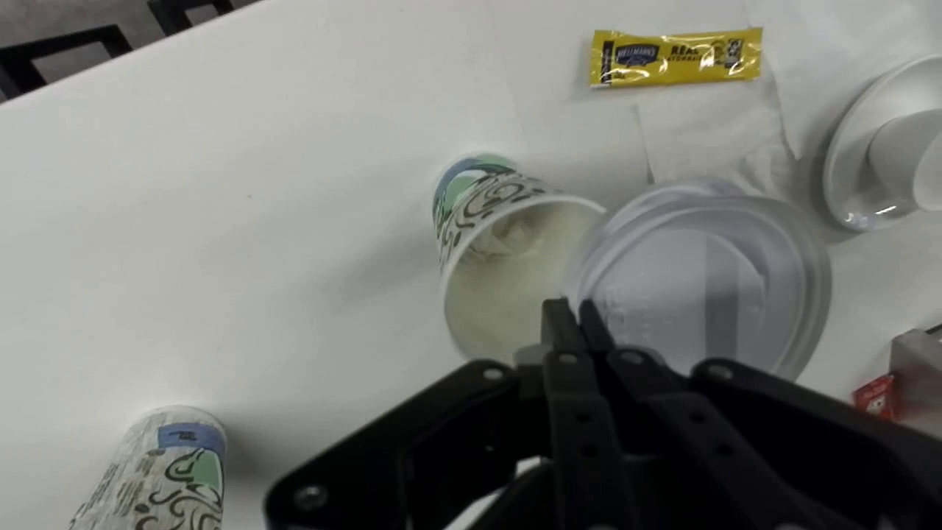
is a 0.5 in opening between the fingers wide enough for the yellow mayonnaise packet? no
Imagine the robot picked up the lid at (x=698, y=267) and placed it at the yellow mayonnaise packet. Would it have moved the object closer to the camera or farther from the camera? farther
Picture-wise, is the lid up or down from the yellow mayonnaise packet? down
